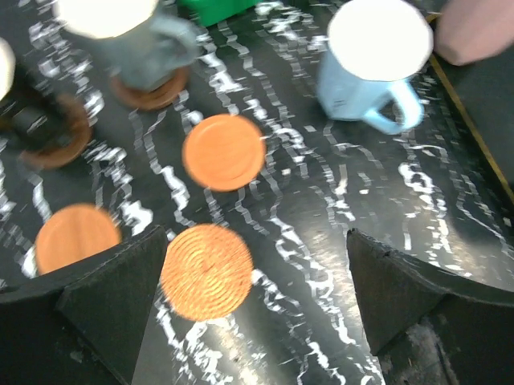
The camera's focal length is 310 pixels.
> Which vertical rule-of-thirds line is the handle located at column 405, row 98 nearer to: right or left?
right
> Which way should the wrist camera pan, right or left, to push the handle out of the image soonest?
left
